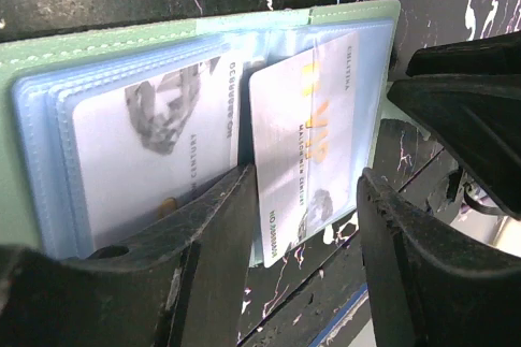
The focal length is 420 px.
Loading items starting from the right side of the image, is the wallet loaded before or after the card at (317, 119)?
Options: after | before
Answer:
after
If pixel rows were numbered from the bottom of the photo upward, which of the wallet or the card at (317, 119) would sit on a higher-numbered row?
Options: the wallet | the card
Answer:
the wallet
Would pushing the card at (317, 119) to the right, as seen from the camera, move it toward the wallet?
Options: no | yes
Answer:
no
